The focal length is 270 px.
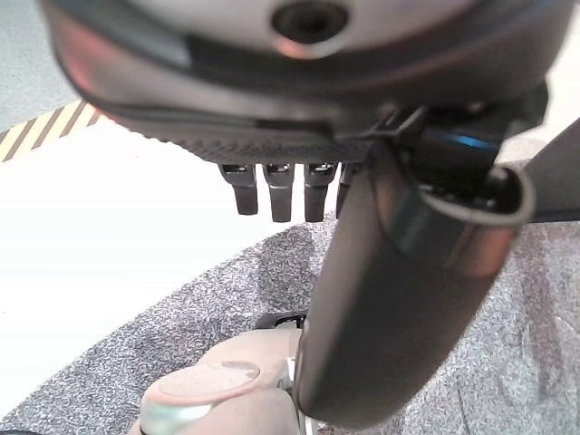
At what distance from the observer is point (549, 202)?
43.3cm

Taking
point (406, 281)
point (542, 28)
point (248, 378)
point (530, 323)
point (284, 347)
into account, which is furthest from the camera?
point (530, 323)

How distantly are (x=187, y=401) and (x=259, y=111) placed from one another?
15.2 centimetres

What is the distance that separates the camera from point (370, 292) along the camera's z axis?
0.296 feet

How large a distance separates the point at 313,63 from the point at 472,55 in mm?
37

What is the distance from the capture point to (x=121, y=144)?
0.564 m

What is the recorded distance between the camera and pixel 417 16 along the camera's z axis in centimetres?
6.0

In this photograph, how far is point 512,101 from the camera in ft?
0.248

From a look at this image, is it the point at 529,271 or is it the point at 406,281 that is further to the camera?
the point at 529,271

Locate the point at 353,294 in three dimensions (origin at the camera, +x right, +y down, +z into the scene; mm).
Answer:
(17, 23, 94)

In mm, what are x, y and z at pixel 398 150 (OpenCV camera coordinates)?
(26, -21, 76)

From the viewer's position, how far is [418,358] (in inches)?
3.88

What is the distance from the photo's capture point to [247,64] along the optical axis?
0.067 meters

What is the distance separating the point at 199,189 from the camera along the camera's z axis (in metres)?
0.536

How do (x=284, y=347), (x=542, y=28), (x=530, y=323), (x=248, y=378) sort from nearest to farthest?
(x=542, y=28) < (x=248, y=378) < (x=284, y=347) < (x=530, y=323)

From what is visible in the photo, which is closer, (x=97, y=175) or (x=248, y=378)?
(x=248, y=378)

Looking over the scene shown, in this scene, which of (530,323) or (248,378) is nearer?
(248,378)

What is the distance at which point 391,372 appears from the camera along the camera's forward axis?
106 mm

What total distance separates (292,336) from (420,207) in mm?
210

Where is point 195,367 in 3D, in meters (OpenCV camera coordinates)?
(-0.075, 0.098, 0.193)

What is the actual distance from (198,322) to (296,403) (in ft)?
1.250

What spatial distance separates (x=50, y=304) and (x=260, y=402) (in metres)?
0.536

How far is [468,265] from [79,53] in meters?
0.117
